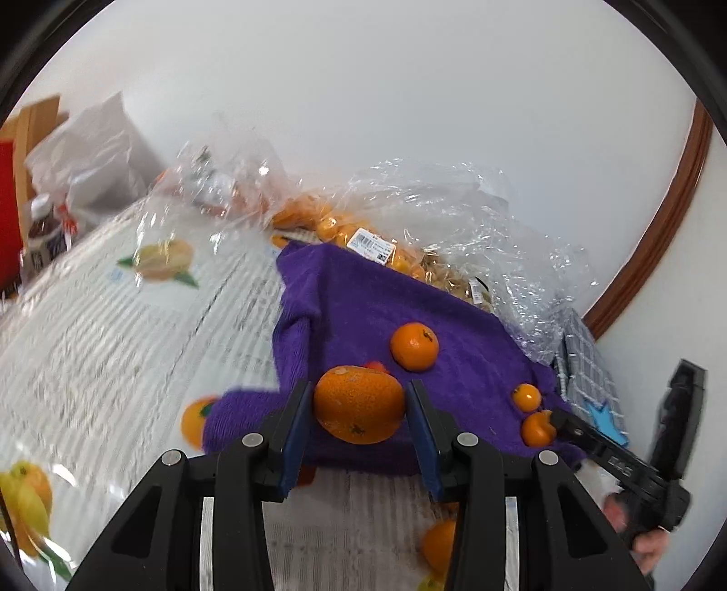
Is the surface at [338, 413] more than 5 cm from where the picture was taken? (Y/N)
Y

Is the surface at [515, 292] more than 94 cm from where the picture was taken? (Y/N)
N

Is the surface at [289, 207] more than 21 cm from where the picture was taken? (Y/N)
Y

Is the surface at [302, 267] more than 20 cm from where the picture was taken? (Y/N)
Y

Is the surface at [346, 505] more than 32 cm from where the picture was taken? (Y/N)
N

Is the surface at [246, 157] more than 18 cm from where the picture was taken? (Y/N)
Y

